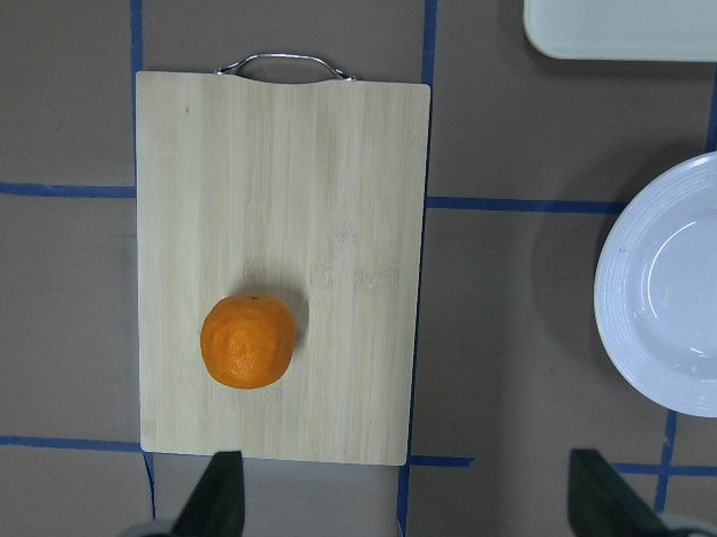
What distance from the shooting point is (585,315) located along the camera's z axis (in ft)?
1.544

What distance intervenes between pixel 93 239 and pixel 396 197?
0.269m

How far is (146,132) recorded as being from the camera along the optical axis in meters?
0.450

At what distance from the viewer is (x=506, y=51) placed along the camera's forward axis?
0.438 metres

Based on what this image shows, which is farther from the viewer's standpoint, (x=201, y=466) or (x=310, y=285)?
(x=201, y=466)

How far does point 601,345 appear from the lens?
1.556 feet

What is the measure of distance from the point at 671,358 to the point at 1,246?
0.595 m

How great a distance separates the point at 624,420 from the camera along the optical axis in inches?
19.00

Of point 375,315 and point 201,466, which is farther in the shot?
point 201,466

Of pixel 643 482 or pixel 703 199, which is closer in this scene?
pixel 703 199

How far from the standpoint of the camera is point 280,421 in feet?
1.586

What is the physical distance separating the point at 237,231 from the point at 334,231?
83 mm

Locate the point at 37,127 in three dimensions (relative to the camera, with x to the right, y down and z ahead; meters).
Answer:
(-0.276, -0.122, 0.459)

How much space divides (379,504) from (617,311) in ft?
0.907

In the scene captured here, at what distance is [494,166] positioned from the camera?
0.453 meters

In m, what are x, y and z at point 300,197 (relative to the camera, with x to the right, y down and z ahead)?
(-0.049, -0.061, 0.453)

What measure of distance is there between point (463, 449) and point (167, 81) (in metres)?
0.414

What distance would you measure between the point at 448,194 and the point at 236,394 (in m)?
0.258

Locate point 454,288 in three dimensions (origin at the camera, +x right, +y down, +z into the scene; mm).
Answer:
(84, 17, 469)

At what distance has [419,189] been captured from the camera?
0.451 metres

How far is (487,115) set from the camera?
0.447m
